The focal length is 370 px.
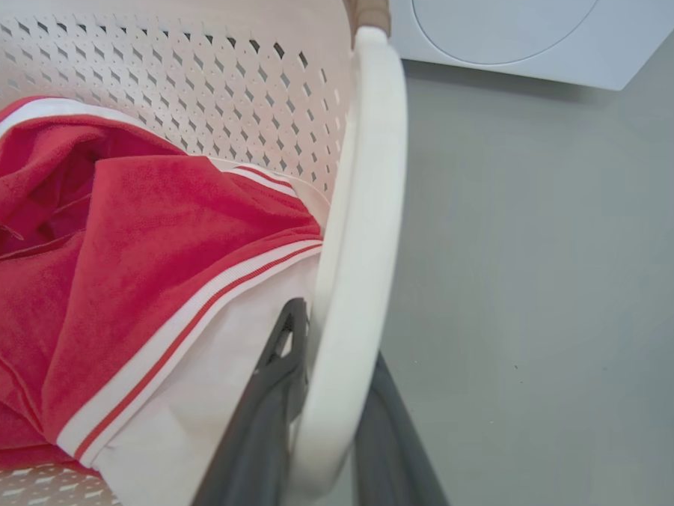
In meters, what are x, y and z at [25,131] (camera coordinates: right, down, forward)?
(-0.143, -0.056, 0.163)

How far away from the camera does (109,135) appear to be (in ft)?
0.58

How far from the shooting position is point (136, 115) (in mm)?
191

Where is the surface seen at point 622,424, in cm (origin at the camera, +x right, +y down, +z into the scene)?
(14.7, 8.9, 19.1)

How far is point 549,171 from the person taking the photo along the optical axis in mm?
254

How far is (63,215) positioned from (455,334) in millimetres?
212

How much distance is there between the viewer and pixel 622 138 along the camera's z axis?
26.0 cm

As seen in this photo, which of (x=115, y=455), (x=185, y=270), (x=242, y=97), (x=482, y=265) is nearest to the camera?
(x=115, y=455)

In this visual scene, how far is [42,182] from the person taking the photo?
0.16m

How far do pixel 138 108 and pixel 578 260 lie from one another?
10.30 inches

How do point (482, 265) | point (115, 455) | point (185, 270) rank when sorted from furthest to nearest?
point (482, 265) → point (185, 270) → point (115, 455)

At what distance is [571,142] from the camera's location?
262 millimetres

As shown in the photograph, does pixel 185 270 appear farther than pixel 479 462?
No

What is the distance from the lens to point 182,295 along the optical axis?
0.13m

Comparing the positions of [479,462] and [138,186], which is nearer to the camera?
[138,186]

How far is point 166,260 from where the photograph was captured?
13.7 cm

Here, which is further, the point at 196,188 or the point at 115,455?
the point at 196,188

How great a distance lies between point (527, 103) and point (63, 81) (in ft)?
0.94

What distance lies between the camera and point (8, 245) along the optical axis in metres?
0.15

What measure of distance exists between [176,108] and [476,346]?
0.674 ft

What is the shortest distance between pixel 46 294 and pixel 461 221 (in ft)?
0.74

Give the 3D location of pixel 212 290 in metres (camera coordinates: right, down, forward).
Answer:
(-0.044, 0.013, 0.126)
